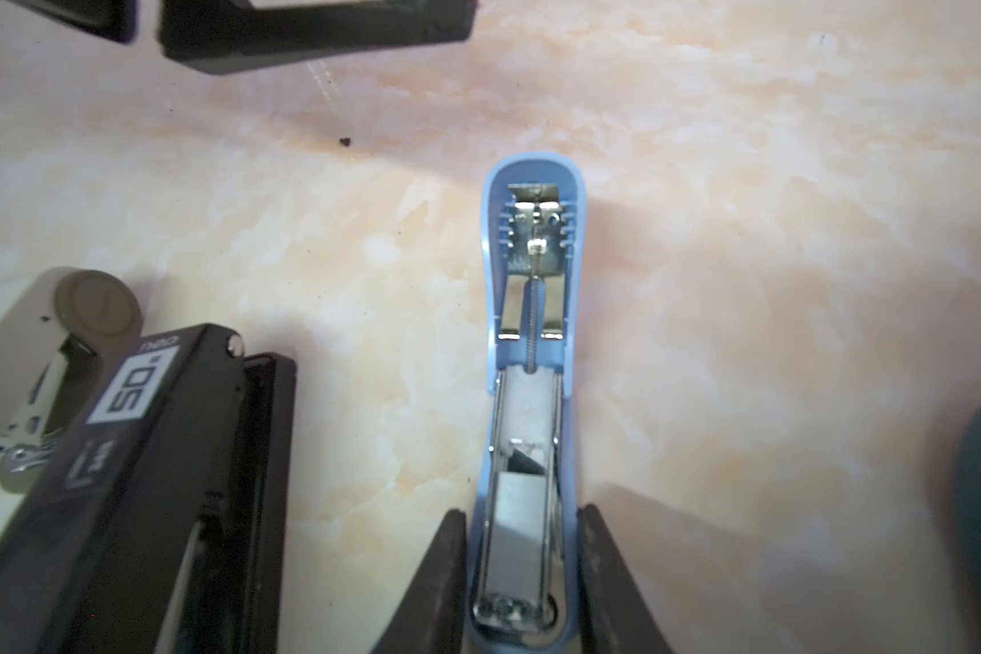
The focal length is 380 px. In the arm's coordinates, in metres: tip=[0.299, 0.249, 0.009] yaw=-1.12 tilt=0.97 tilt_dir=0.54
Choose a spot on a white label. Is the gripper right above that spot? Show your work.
White label: at (139, 384)
Where the gripper would land: (513, 531)
Gap right in the picture ≈ -0.087 m
Gap up in the picture ≈ 0.030 m
Picture right, in the arm's axes = (cos(yaw), sin(yaw)) = (cos(-1.12), sin(-1.12)) = (0.436, -0.900)
Picture up, in the arm's axes = (-sin(yaw), cos(yaw)) = (0.900, 0.436)
Move = gap right × picture right + gap up × picture up = -0.087 × (0.436, -0.900) + 0.030 × (0.900, 0.436) = (-0.011, 0.091) m
New position = tip + move = (0.299, 0.249) + (-0.011, 0.091) = (0.288, 0.340) m
Distance to move = √((-0.011)² + 0.091²) = 0.092 m
Lined up (within 0.02 m)? 0.092 ≥ 0.02, so no
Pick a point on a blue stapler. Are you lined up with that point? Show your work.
Blue stapler: at (530, 354)
Where the gripper would land: (513, 531)
Gap right in the picture ≈ 0.006 m
Gap up in the picture ≈ 0.042 m
Picture right, in the arm's axes = (cos(yaw), sin(yaw)) = (cos(-1.12), sin(-1.12)) = (0.436, -0.900)
Picture up, in the arm's axes = (-sin(yaw), cos(yaw)) = (0.900, 0.436)
Move = gap right × picture right + gap up × picture up = 0.006 × (0.436, -0.900) + 0.042 × (0.900, 0.436) = (0.040, 0.013) m
New position = tip + move = (0.299, 0.249) + (0.040, 0.013) = (0.339, 0.262) m
Distance to move = √(0.040² + 0.013²) = 0.042 m
Lined up (within 0.02 m)? 0.042 ≥ 0.02, so no
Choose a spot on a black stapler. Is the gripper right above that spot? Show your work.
Black stapler: at (150, 473)
Where the gripper would land: (513, 531)
Gap right in the picture ≈ -0.073 m
Gap up in the picture ≈ 0.011 m
Picture right, in the arm's axes = (cos(yaw), sin(yaw)) = (cos(-1.12), sin(-1.12)) = (0.436, -0.900)
Picture up, in the arm's axes = (-sin(yaw), cos(yaw)) = (0.900, 0.436)
Move = gap right × picture right + gap up × picture up = -0.073 × (0.436, -0.900) + 0.011 × (0.900, 0.436) = (-0.022, 0.070) m
New position = tip + move = (0.299, 0.249) + (-0.022, 0.070) = (0.277, 0.319) m
Distance to move = √((-0.022)² + 0.070²) = 0.073 m
Lined up (within 0.02 m)? 0.073 ≥ 0.02, so no
